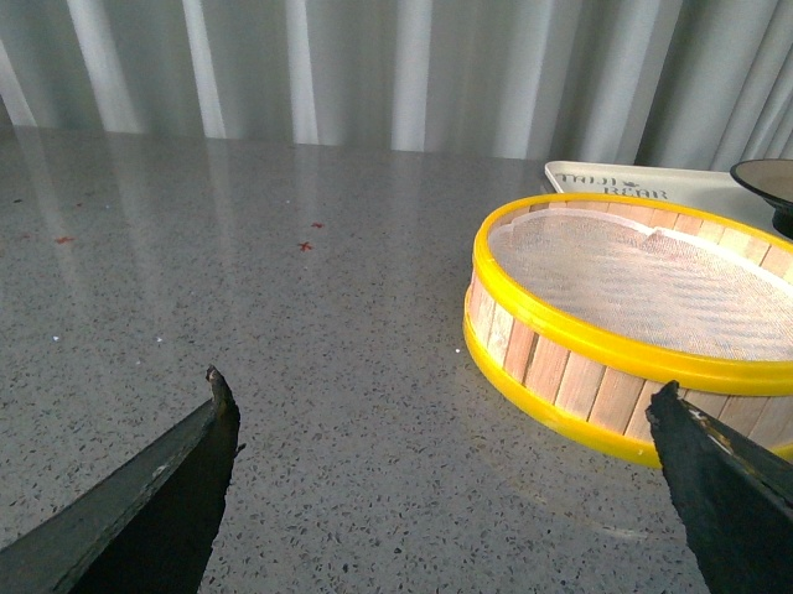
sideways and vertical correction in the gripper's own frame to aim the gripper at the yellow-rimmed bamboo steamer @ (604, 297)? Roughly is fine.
13 cm right, 9 cm down
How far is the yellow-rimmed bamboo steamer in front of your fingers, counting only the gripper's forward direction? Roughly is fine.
21 cm
